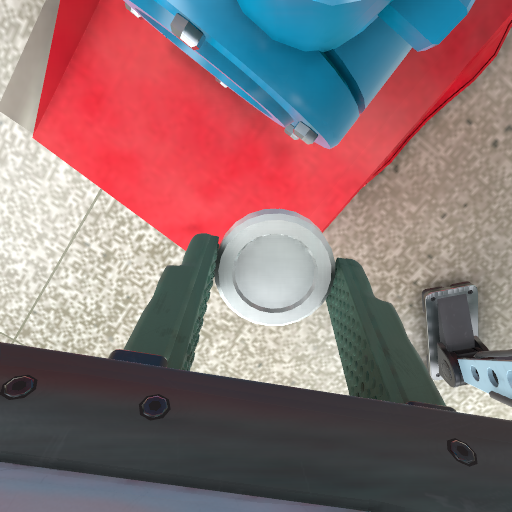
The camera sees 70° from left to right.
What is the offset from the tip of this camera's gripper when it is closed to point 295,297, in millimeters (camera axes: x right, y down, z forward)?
(9, 13, -3)

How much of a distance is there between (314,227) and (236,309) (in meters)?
0.05

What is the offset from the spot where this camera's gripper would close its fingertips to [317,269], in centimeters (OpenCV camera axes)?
(1.7, 0.1, -0.9)

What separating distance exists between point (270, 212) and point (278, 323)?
0.05 m

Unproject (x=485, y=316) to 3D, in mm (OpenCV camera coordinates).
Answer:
(439, 116, 692)

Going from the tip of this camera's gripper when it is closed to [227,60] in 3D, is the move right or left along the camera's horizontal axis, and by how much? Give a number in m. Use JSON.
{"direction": "left", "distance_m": 0.019}

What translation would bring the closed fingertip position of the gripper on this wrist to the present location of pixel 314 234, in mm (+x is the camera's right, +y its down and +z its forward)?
(15, -13, -14)

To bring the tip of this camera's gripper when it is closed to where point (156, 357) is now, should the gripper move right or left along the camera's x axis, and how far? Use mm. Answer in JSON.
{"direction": "left", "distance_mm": 29}

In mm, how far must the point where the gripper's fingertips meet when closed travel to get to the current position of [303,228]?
24

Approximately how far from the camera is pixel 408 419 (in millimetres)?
63

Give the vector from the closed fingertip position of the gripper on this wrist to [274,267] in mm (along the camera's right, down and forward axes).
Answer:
(0, 0, -7)

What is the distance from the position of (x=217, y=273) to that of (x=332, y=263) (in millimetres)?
46

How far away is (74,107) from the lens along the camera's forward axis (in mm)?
296

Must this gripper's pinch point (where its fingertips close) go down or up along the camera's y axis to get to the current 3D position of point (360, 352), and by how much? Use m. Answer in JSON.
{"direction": "down", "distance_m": 0.024}

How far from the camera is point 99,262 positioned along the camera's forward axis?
663 millimetres

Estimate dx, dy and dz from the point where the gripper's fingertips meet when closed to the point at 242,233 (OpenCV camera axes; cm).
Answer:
(-1.3, -1.3, -1.4)

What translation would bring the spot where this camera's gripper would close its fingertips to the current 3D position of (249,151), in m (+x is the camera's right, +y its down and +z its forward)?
(-0.013, -0.093, 0.154)

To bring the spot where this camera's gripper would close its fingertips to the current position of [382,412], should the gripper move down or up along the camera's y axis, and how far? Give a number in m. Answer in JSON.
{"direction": "down", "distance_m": 0.023}

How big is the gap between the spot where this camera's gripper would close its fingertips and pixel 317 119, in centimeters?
6.2

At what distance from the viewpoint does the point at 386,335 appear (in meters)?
0.11
